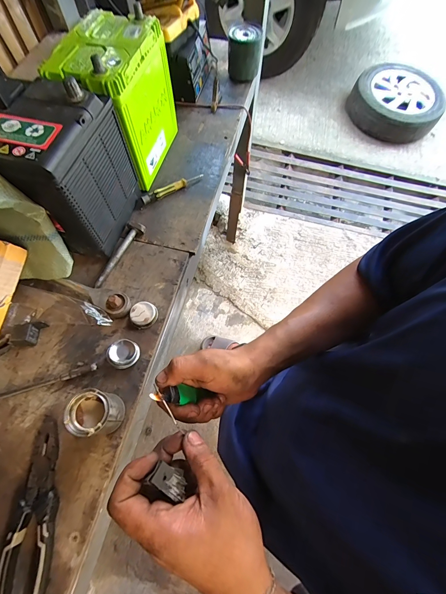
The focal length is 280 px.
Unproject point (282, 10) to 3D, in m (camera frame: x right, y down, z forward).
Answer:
(0.360, -1.742, 1.713)

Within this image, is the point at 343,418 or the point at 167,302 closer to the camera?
the point at 343,418

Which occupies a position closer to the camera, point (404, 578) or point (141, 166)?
point (404, 578)

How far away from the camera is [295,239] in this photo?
155.6 cm

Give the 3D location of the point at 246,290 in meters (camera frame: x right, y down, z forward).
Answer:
(0.128, -0.035, 1.537)

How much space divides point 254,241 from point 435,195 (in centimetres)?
127.4

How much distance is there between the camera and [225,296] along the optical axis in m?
1.565

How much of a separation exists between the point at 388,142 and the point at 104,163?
88.94 inches

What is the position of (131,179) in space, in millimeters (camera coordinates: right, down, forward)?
(-168, -214, 514)

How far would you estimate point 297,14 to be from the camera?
1.550 metres

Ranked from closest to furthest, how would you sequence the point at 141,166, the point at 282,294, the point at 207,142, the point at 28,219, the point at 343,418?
1. the point at 343,418
2. the point at 28,219
3. the point at 141,166
4. the point at 207,142
5. the point at 282,294

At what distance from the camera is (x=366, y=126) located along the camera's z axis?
79.90 inches

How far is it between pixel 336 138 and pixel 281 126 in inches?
15.79

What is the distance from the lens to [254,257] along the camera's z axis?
1536mm

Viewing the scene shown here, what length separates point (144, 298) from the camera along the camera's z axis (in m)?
0.479

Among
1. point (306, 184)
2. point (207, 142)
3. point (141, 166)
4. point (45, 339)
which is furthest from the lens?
point (306, 184)

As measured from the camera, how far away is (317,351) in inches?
14.18

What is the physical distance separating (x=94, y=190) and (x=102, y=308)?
0.179 meters

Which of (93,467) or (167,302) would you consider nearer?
(93,467)

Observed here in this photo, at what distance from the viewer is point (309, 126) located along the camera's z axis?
1943 millimetres

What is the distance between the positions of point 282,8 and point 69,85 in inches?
81.76

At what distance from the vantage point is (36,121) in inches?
13.81

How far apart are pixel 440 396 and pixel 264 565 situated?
179mm
